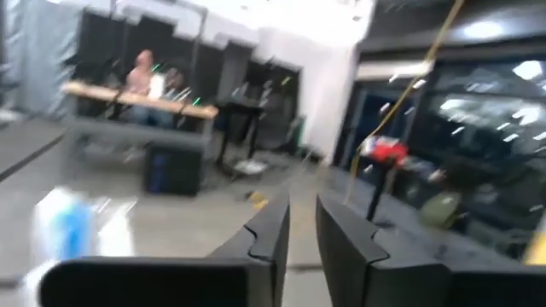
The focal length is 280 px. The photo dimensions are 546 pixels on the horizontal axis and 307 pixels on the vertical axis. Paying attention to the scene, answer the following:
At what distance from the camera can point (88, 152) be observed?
8.569ft

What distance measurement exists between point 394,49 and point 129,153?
425.3 cm

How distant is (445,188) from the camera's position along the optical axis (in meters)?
2.023

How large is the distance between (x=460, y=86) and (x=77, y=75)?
4448mm

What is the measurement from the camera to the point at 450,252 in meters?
2.725

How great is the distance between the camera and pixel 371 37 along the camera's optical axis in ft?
16.241

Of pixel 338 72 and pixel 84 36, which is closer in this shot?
pixel 84 36

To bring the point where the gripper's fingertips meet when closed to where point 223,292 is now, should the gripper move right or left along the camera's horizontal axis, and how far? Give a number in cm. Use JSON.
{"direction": "left", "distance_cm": 1.7}

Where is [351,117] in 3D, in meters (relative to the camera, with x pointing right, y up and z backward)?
(1.417, 0.732, -5.184)

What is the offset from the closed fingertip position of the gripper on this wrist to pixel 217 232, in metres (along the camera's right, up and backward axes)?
(-0.464, -0.573, -2.035)

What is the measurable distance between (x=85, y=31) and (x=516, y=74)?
5302 millimetres

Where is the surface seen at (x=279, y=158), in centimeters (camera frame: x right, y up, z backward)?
(6.8, -3.4, -489.4)

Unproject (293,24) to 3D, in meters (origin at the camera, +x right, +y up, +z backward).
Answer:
(0.299, 2.252, -4.693)

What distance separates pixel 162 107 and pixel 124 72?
546 millimetres

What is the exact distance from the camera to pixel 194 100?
9.534 feet

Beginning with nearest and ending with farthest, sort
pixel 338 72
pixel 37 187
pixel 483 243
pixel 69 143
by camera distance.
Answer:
pixel 37 187, pixel 69 143, pixel 483 243, pixel 338 72

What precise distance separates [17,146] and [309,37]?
429.7cm

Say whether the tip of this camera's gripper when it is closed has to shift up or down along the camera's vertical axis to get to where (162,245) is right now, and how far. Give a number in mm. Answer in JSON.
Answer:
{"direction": "down", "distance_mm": 568}

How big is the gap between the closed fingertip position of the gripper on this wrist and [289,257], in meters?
2.070

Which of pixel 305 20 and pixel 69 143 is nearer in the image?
pixel 69 143

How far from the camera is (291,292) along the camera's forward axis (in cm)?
166.1

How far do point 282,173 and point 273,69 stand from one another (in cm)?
152.2

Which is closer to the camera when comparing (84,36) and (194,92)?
(194,92)

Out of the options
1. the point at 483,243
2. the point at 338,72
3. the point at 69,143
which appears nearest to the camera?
the point at 69,143

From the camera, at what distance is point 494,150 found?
10.672 ft

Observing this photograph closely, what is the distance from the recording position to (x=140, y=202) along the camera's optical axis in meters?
2.313

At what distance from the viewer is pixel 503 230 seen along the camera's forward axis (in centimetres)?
284.9
